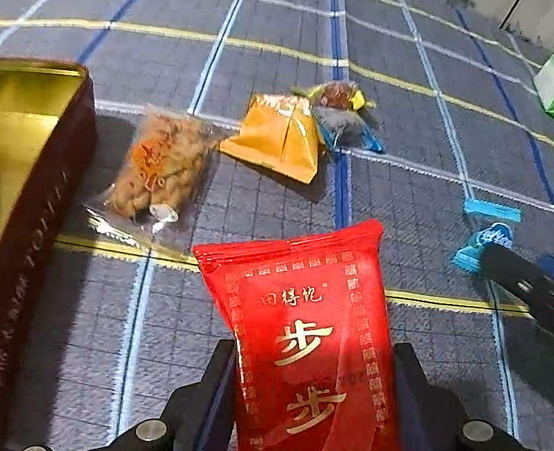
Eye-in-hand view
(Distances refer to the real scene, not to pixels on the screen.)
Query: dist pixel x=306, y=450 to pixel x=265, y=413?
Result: approximately 16 millimeters
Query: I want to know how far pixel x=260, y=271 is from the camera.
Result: approximately 125 millimeters
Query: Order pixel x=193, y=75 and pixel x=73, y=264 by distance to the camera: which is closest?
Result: pixel x=73, y=264
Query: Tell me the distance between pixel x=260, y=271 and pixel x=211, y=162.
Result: approximately 137 millimeters
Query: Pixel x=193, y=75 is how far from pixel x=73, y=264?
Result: approximately 171 millimeters
